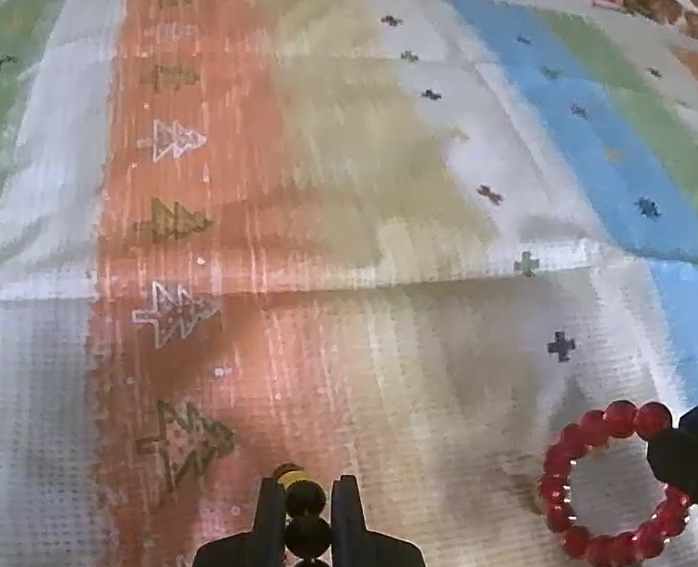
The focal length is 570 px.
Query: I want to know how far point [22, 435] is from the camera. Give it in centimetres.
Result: 20.5 cm.
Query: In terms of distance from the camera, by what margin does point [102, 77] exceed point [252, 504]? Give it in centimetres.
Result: 15.5 cm.
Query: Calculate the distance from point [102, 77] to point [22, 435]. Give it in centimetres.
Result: 27.2 cm.
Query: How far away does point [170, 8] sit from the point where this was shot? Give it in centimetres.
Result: 43.9 cm.
